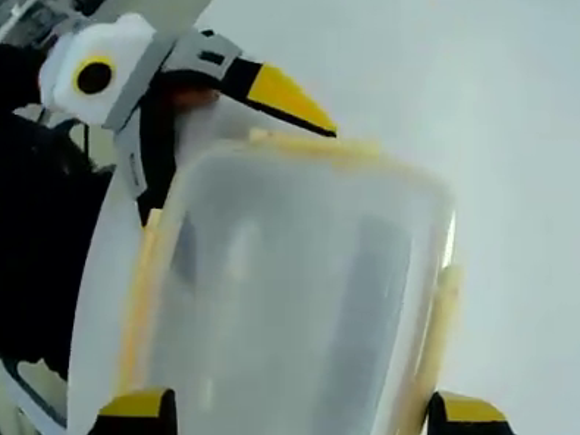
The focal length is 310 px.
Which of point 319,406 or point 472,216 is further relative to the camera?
point 472,216

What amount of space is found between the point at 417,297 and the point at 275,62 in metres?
0.23

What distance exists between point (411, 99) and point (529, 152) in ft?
0.35

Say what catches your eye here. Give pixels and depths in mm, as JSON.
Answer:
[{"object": "white table", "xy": [548, 124], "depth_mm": 199}, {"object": "box", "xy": [287, 329], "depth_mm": 188}]

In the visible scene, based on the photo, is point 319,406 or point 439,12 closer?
point 319,406

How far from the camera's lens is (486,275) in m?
0.17

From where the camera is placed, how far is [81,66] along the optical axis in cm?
14.3

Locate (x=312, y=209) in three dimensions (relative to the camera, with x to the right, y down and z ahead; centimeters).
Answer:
(1.5, -0.6, 21.1)

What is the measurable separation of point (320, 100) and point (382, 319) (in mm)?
173

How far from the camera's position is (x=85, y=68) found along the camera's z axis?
0.15 m

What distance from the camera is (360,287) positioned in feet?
0.62

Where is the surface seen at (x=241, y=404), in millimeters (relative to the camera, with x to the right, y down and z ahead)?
(-33, 123, 177)

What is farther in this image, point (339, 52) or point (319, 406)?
point (339, 52)

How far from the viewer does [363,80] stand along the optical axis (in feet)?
0.79

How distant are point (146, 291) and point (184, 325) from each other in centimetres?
7.3

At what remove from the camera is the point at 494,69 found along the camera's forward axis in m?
0.23

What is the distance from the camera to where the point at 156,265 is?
145 millimetres

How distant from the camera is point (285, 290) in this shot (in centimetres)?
19.7
